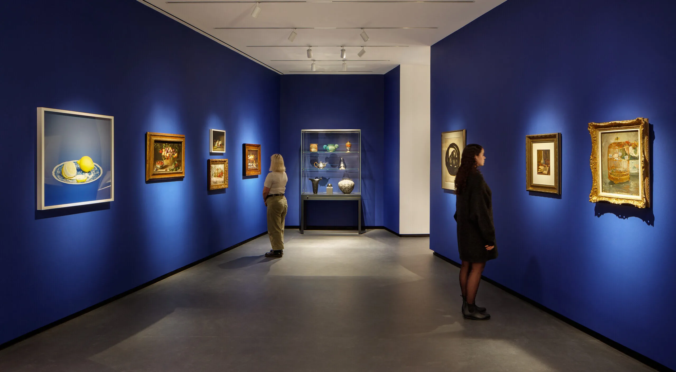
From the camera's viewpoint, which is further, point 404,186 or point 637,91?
point 404,186

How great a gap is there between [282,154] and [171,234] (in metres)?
5.03

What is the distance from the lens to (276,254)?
773cm

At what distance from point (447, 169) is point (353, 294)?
2749 mm

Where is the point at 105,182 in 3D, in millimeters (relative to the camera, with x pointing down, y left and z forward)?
(-42, 2469, 4926)

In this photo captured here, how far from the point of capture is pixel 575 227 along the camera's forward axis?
436cm

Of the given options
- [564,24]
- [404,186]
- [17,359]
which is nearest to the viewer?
[17,359]

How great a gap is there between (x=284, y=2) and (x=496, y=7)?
2644 mm

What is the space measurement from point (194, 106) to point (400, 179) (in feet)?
15.1

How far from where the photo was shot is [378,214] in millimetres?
11039

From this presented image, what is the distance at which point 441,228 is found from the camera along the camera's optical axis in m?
7.54

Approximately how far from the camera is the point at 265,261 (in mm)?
7297

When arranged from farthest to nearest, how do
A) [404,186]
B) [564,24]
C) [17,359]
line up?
1. [404,186]
2. [564,24]
3. [17,359]

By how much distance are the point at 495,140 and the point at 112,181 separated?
4574 mm

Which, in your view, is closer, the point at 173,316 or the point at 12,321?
the point at 12,321

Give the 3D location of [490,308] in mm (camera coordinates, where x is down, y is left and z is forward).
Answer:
(1306, -1624, 4934)

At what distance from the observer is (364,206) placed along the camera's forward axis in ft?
36.2

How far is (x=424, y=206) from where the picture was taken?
9828 millimetres

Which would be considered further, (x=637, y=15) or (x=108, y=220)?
(x=108, y=220)

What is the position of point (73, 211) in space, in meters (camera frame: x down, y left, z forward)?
(0.25, 2.60, 4.55)

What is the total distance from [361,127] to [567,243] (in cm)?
697

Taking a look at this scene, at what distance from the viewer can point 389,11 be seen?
6.06 metres

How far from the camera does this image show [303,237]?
32.4 ft
